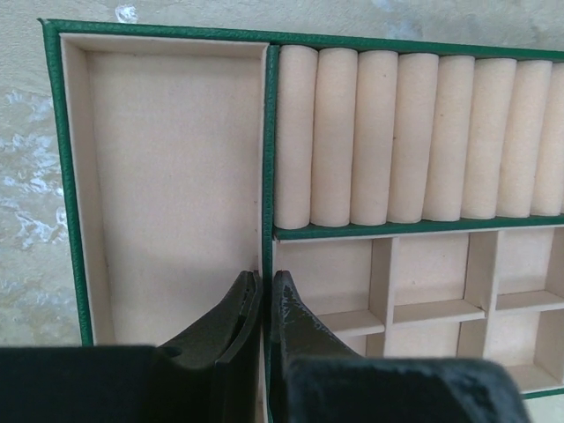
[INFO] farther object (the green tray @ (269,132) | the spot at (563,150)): The spot at (563,150).
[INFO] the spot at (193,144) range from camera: 0.143 metres.
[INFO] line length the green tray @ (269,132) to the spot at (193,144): 0.033 metres.
